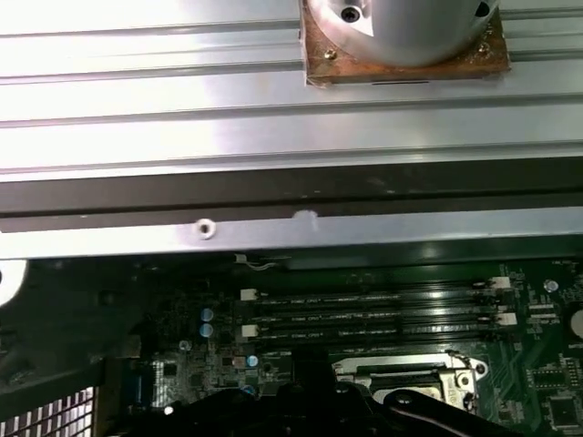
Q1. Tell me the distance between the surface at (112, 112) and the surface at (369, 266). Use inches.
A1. 8.8

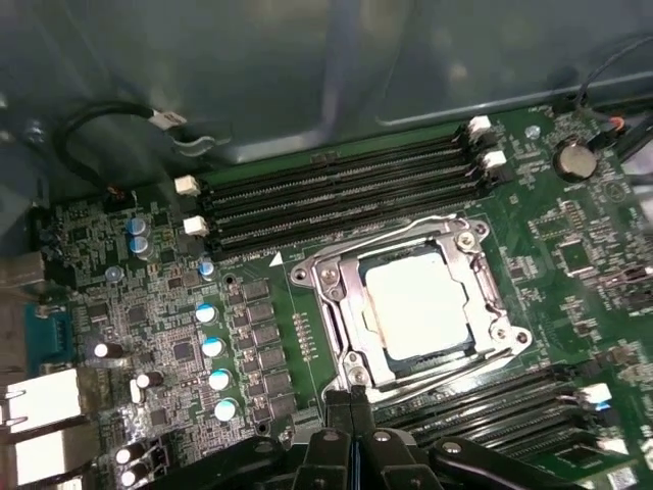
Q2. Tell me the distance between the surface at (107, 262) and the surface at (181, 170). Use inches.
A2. 2.2

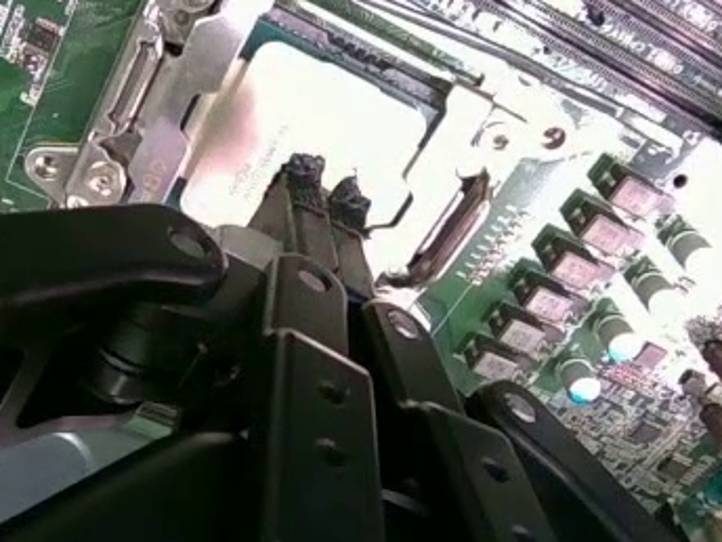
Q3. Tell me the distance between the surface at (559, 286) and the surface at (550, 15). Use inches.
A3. 2.5

